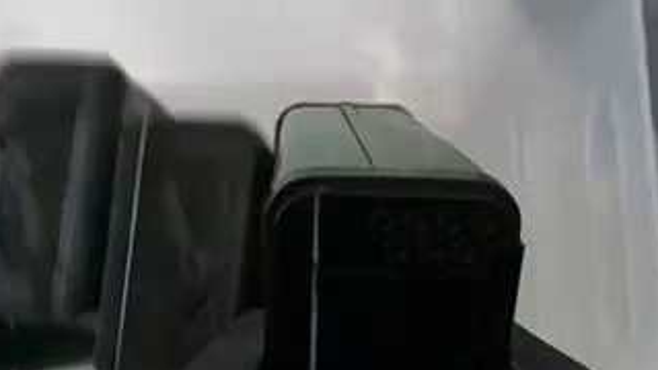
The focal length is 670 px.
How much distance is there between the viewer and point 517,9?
23.2 centimetres

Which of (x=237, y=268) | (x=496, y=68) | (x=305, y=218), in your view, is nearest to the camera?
(x=305, y=218)

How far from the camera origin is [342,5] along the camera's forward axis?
0.779 ft

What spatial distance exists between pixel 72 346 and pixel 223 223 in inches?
1.65

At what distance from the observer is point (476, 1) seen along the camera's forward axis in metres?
0.234

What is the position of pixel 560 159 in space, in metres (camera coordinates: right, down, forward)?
(0.076, -0.008, 0.221)

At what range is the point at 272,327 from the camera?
7.8cm

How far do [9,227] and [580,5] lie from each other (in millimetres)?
137

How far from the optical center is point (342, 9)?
9.33 inches

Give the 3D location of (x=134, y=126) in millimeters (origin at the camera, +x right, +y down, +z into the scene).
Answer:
(-41, -12, 141)

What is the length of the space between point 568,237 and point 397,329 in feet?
0.511

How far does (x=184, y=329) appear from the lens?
13.2 centimetres

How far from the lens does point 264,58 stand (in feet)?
0.773

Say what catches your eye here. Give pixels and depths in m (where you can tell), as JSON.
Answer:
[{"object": "little black box", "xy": [387, 364], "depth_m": 0.077}, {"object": "small clear tray", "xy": [554, 79]}]

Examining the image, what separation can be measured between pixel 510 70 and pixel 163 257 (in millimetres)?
143

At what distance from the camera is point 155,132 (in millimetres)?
140

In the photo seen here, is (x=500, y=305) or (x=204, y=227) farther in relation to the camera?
(x=204, y=227)

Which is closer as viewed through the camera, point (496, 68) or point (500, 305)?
point (500, 305)
